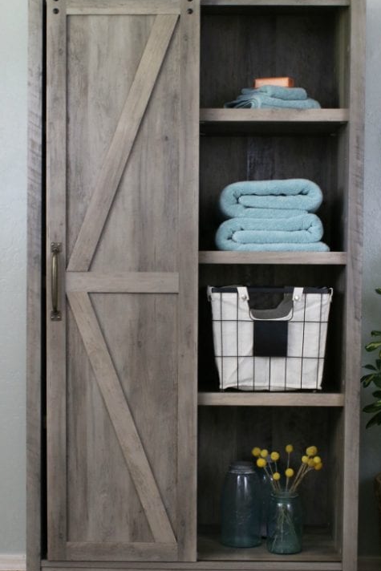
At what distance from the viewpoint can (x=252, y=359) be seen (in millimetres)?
2786

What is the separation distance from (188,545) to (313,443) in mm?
698

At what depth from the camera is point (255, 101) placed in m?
2.79

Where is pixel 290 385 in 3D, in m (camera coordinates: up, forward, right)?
(-0.32, 2.79, 0.32)

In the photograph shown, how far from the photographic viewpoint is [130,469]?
2.72m

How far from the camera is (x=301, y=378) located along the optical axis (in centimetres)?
279

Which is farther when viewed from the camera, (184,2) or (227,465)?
(227,465)

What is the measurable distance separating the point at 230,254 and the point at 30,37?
911 mm

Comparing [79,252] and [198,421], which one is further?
[198,421]

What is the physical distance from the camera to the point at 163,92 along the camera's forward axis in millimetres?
2709

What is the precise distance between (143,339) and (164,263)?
9.7 inches

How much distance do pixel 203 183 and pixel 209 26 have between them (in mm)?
559

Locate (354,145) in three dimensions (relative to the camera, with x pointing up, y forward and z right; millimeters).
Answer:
(434, 2717, 508)

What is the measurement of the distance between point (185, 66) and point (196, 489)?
1315 mm

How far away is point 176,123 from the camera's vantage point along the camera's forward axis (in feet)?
8.89

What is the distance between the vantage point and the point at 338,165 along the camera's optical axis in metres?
2.98

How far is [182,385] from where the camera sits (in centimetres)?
272

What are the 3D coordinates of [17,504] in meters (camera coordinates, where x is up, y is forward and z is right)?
(-0.83, 3.27, -0.66)

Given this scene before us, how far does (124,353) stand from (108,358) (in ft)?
0.17

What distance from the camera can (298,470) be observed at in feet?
10.3
